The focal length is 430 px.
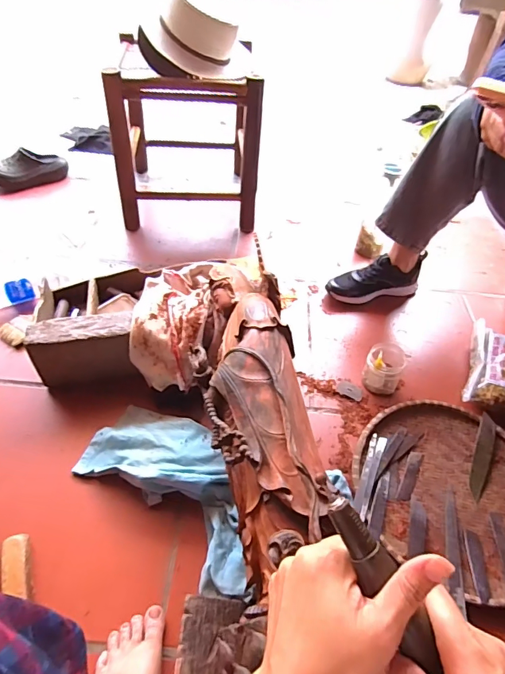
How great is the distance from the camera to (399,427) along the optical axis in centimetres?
81.3

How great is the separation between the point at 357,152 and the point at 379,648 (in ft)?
6.382

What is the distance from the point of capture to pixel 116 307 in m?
0.905

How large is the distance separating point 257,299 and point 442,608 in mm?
498

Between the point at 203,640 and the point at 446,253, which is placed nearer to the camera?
the point at 203,640

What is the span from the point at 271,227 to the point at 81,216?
562mm

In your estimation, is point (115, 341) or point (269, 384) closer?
point (269, 384)

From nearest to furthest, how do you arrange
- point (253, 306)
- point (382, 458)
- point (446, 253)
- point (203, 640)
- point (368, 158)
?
point (203, 640), point (253, 306), point (382, 458), point (446, 253), point (368, 158)

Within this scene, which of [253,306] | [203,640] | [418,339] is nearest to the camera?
[203,640]

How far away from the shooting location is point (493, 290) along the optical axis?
111.7 centimetres

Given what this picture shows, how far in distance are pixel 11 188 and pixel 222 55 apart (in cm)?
77.5

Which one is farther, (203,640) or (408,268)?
(408,268)

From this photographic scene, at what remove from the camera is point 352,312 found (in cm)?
105.0

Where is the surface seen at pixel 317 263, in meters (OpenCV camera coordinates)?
(0.179, -0.204, 1.177)

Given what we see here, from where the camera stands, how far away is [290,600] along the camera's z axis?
0.906 feet

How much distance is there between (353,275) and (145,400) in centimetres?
57.5

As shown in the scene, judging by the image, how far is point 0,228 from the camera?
1.210m

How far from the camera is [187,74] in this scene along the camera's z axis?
1.032 m

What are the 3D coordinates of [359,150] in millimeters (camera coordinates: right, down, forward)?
(480, -838, 1910)

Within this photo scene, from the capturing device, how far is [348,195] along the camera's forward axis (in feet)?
4.776

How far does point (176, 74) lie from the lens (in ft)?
3.392

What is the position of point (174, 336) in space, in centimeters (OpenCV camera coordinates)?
(-14.0, -0.1, 76.4)

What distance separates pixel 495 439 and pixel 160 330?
0.654 metres
